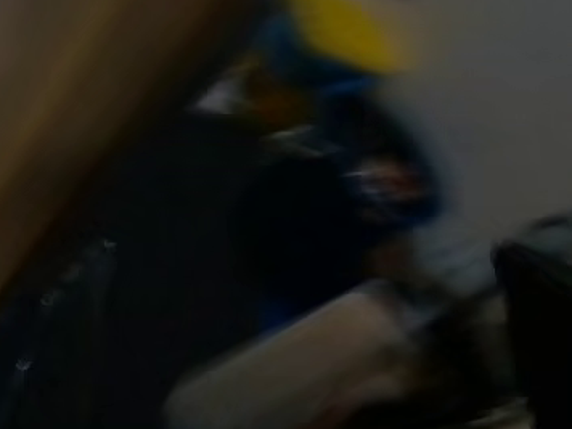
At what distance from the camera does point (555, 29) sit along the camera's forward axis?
2.908 ft

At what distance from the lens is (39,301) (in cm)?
8.6

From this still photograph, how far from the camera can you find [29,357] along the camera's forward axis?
76 millimetres

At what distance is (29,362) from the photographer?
2.97 inches
